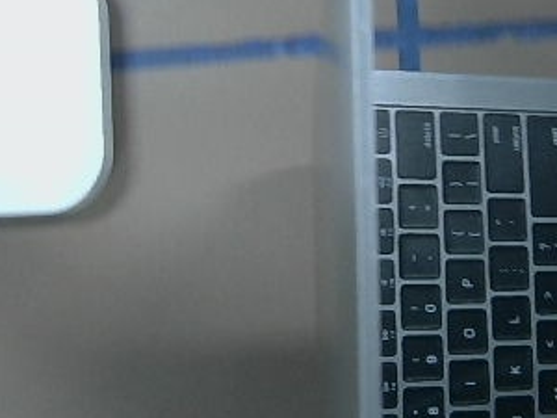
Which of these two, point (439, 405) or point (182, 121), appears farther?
point (182, 121)

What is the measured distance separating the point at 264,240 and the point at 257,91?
7.0cm

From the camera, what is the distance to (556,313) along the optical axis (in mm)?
366

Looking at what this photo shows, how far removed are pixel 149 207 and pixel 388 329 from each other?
0.419ft

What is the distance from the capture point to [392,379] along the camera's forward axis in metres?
0.360

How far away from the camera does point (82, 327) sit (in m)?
0.410

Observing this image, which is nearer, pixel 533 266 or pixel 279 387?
pixel 533 266

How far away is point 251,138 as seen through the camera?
403mm

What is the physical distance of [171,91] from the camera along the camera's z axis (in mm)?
410

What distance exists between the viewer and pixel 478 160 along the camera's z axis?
0.372 m

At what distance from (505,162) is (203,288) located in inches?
5.85

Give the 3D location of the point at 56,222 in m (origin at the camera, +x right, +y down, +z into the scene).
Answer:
(-0.106, 0.006, 0.413)

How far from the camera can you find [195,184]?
40.6 cm

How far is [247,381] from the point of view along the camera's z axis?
0.399 m

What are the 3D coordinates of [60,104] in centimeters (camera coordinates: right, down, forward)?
(-10.2, -4.9, 40.4)

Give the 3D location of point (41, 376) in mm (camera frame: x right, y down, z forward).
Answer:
(-112, 79, 412)

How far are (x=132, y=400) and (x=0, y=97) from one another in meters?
0.155

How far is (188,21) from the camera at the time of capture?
1.350 feet

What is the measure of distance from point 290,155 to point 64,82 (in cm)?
11.1

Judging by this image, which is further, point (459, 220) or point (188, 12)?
point (188, 12)

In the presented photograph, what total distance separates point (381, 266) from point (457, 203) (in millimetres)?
43
